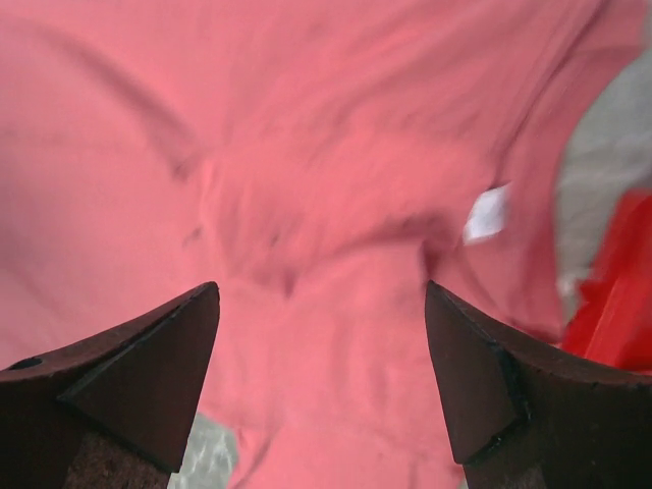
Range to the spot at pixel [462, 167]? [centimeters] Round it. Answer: approx. 24 cm
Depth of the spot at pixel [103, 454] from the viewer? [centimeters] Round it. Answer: approx. 8 cm
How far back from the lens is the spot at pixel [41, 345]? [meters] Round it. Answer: approx. 0.43 m
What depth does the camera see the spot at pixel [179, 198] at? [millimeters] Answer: approx. 309 mm
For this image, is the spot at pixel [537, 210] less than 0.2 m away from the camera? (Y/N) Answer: N
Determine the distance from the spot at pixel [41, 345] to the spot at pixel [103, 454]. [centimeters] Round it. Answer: approx. 45 cm
